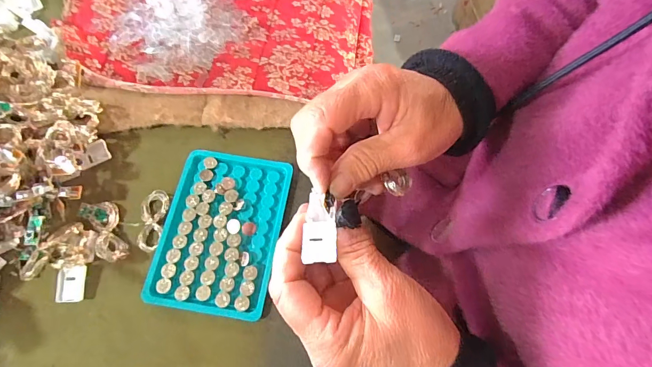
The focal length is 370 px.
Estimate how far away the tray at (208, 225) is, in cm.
30.7
